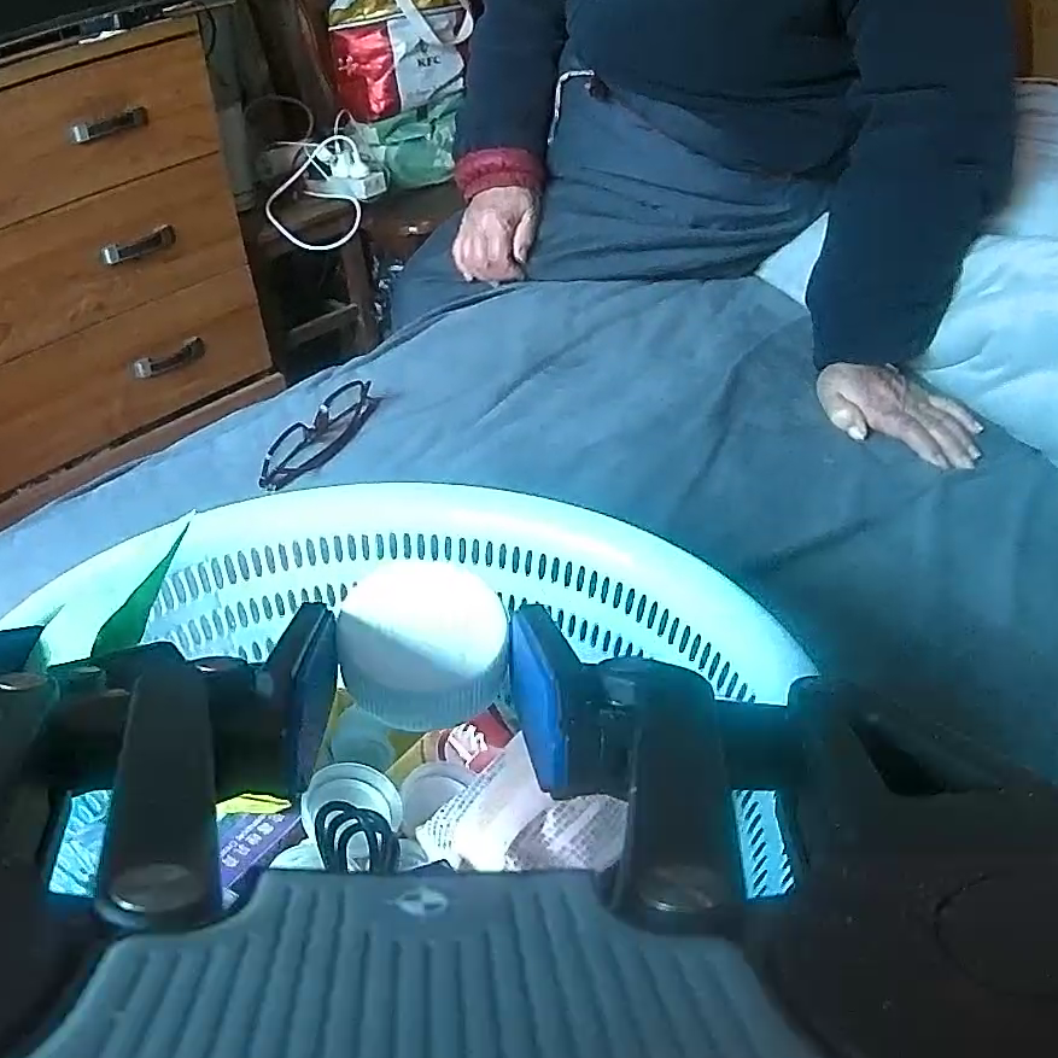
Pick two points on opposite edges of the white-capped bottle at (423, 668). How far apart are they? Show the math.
True size ≈ 2.7 cm
Edge pixels: (423, 562), (423, 731)
Apparent size = 731 − 562 = 169 px
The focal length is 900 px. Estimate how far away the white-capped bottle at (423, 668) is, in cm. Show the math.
Depth = focal length × true size / apparent size = 900 × 2.7 / 169 = 14.4 cm
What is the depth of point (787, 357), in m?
0.737
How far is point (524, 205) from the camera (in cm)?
92.5
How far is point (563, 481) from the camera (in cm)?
63.7
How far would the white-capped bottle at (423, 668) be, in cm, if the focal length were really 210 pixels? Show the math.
Depth = focal length × true size / apparent size = 210 × 2.7 / 169 = 3.4 cm
